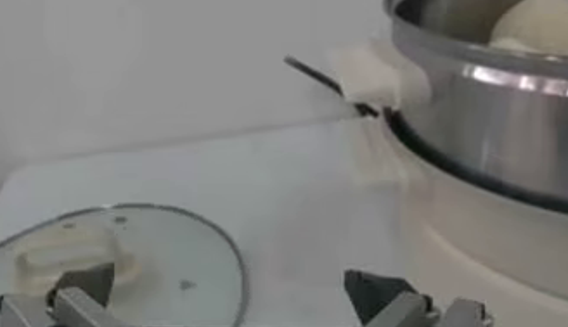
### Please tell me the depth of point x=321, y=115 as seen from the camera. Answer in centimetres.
72.7 centimetres

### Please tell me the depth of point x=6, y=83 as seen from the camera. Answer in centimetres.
64.4 centimetres

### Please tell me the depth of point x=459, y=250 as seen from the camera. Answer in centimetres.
34.6 centimetres

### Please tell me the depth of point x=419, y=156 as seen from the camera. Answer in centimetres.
32.9 centimetres

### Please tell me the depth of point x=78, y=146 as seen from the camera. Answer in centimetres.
69.9 centimetres

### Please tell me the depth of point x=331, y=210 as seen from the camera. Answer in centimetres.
57.1 centimetres

